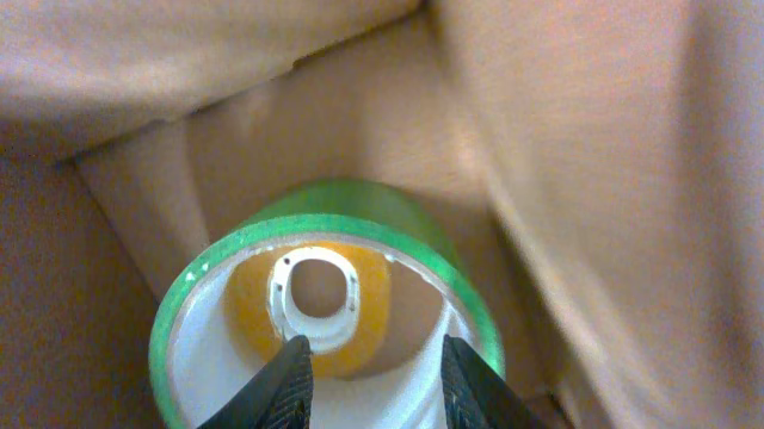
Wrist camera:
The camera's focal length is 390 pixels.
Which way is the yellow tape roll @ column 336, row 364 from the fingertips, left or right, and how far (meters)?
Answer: Left by 0.016 meters
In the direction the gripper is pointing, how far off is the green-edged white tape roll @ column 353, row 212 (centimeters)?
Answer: 1.3 centimeters
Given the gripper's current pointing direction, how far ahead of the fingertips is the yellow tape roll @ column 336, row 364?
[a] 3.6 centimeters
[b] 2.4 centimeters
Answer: a
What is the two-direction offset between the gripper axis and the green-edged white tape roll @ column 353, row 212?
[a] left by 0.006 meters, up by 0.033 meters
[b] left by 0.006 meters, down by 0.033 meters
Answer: a
